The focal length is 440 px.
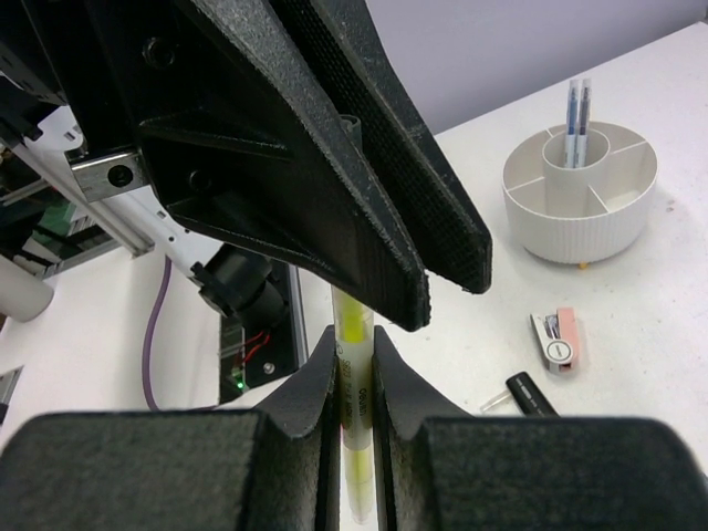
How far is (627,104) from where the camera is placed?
0.605 metres

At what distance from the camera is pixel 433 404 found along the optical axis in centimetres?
8.2

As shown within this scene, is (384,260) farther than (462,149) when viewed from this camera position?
No

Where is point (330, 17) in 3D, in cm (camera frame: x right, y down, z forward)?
(-0.6, -4.5, 7.7)

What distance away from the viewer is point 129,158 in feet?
0.353

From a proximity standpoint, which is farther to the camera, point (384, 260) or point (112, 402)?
point (112, 402)

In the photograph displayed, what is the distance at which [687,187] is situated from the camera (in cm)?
49.7

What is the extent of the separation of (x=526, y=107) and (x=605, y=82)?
11.7 centimetres

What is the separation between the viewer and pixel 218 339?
23.81 inches

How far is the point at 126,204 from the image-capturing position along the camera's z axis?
42.8cm

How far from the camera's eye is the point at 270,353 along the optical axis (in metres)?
0.546

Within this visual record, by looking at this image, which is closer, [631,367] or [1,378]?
[631,367]

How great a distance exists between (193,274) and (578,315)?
411 millimetres

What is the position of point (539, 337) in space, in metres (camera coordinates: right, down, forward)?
(0.174, 0.065, 0.426)

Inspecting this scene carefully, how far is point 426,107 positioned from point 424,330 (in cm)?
40.9

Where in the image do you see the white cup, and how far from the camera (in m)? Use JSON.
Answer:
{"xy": [575, 227], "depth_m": 0.419}

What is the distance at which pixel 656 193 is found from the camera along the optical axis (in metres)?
0.507

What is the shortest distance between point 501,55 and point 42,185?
1.315 metres
